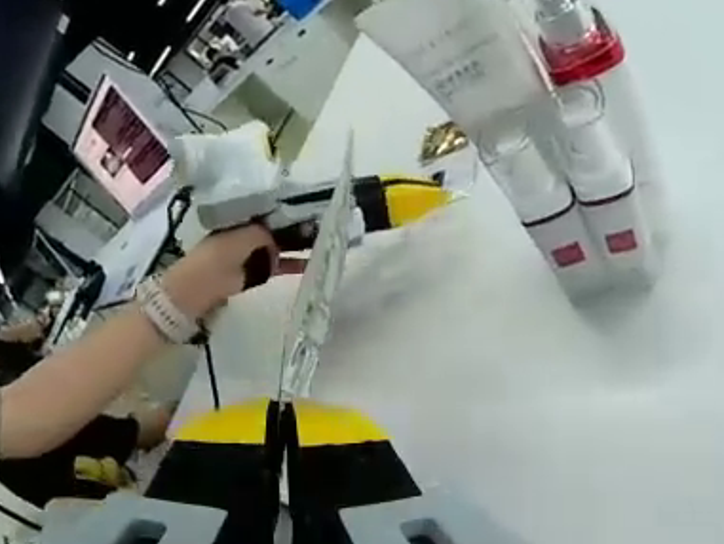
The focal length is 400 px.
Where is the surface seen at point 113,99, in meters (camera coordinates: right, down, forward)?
(-0.413, -0.288, 0.537)

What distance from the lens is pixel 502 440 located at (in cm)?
20.0

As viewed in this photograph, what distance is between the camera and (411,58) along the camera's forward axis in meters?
0.154

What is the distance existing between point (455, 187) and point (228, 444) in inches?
12.24

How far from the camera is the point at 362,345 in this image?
0.323 meters

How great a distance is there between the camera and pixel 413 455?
232 millimetres

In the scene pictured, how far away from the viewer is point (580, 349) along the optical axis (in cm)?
19.7

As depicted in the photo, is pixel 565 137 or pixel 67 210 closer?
pixel 565 137

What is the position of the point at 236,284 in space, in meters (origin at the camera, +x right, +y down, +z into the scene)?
(-0.099, 0.011, 0.309)

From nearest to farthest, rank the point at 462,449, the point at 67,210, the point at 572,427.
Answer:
the point at 572,427 → the point at 462,449 → the point at 67,210

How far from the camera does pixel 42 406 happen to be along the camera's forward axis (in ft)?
0.888

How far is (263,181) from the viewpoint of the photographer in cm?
26.8

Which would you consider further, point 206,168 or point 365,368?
point 365,368

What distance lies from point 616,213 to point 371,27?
132 mm

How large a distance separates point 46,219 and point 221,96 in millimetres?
3265

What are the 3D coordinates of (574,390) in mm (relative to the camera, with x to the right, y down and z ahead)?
(115, 65, 186)

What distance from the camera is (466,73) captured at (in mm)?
150

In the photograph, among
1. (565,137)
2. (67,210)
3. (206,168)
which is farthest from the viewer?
(67,210)

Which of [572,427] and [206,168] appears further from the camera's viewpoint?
[206,168]

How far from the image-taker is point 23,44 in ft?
1.184

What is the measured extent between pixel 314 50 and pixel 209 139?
2563 mm

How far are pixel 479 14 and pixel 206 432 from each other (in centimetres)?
16.6

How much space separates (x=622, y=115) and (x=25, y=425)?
486mm
